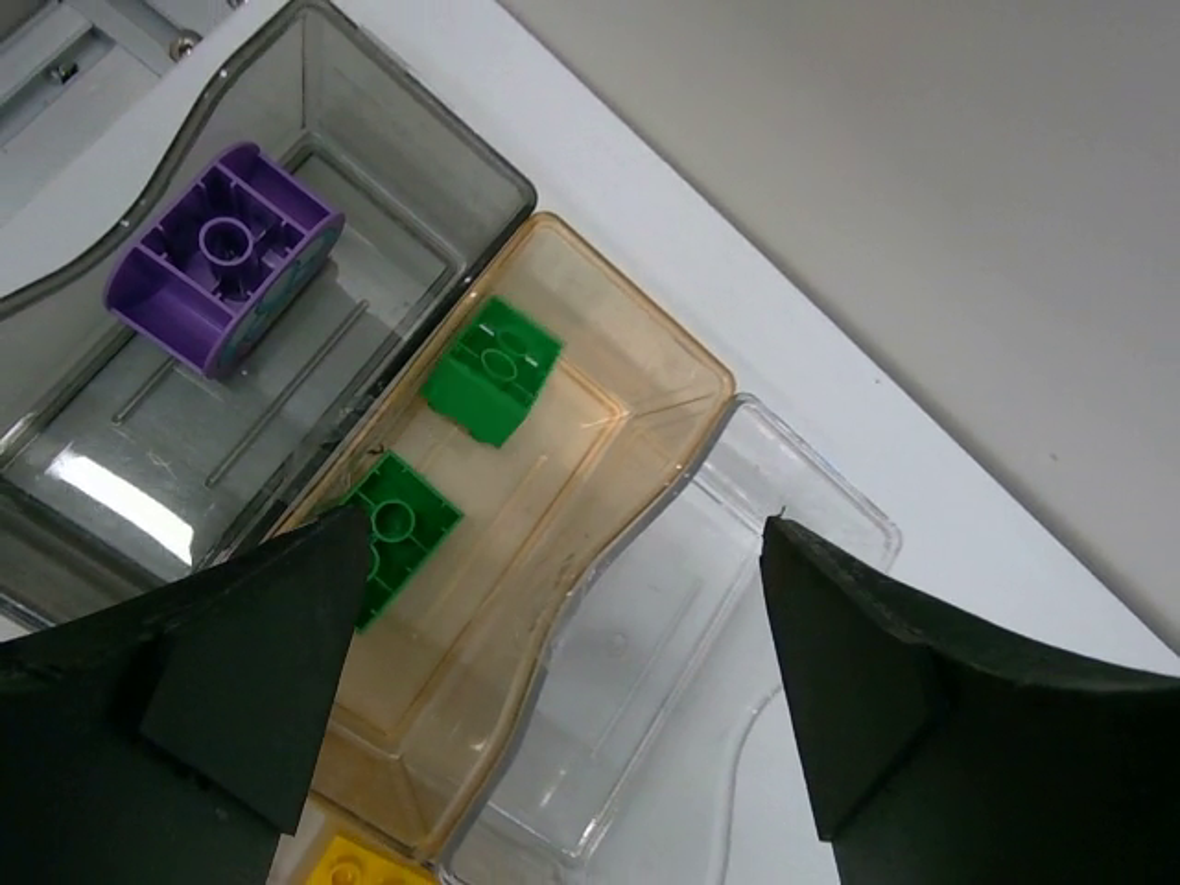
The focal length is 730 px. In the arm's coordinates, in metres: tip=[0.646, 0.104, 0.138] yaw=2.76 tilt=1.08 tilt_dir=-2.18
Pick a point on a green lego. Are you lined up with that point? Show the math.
Green lego: at (485, 382)
Going straight down, the gripper lands at: (445, 540)
Gap right in the image ≈ 0.006 m
Gap up in the image ≈ 0.051 m
Image right, in the arm's axes = (cos(yaw), sin(yaw)) = (cos(2.76), sin(2.76)) = (-0.928, 0.372)
Image up, in the arm's axes = (-sin(yaw), cos(yaw)) = (-0.372, -0.928)
Move = gap right * image right + gap up * image up = 0.006 * (-0.928, 0.372) + 0.051 * (-0.372, -0.928) = (-0.025, -0.045) m
New position = tip + move = (0.646, 0.104) + (-0.025, -0.045) = (0.621, 0.059) m
Length of the move = sqrt((-0.025)^2 + (-0.045)^2) = 0.051 m
Lined up (within 0.02 m)? 0.051 >= 0.02, so no
